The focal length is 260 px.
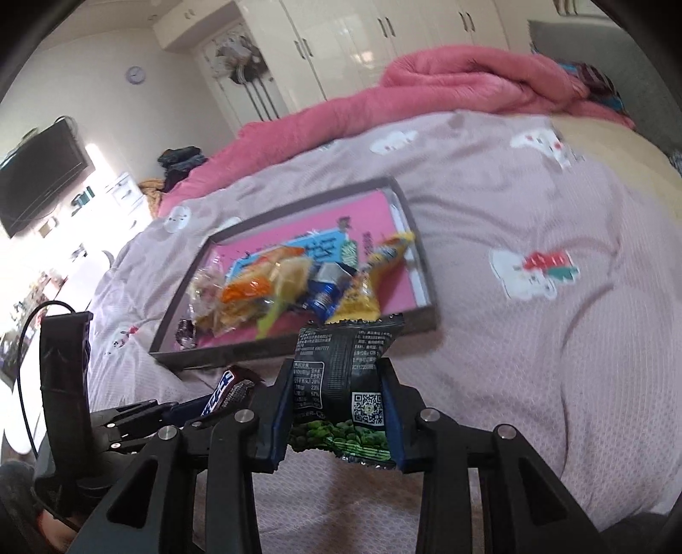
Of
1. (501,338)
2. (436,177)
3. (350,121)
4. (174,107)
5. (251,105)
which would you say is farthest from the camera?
(251,105)

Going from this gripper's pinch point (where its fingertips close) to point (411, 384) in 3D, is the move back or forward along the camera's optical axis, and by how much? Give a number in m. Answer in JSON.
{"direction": "forward", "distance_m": 0.036}

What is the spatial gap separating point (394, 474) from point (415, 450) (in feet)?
0.286

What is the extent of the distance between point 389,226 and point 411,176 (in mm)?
111

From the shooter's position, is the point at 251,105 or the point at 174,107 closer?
the point at 174,107

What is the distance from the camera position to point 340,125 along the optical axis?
2.107 ft

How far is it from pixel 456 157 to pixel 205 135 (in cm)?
309.0

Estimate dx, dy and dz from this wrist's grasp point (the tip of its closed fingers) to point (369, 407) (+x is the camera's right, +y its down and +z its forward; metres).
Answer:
(0.011, 0.007, -0.032)

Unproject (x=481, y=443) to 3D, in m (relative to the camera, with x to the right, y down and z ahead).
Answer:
(0.045, 0.046, 0.064)

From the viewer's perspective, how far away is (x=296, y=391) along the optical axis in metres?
0.107

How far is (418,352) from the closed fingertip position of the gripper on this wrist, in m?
0.076

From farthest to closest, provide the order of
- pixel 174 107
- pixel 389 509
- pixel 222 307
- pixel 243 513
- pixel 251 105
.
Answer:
pixel 251 105, pixel 174 107, pixel 222 307, pixel 389 509, pixel 243 513

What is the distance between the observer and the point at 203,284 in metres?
0.234

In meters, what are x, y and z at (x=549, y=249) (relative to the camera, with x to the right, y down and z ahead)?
(0.206, -0.047, 0.191)

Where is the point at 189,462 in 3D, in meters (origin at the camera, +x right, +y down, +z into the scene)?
(-0.048, 0.053, 0.062)

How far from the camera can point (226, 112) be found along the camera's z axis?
2.580 meters

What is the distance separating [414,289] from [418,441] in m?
0.161

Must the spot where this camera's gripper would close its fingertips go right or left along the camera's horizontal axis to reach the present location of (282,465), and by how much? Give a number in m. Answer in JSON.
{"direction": "left", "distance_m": 0.040}

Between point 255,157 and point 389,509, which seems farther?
point 255,157

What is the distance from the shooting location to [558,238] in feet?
0.623

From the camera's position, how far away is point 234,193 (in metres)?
0.526

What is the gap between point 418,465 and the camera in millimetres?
62

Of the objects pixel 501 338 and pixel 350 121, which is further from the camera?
pixel 350 121

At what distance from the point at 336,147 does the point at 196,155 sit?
209.3cm

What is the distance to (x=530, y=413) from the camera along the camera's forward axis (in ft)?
0.369

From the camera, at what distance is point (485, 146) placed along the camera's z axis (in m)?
0.328

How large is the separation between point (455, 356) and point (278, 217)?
310 millimetres
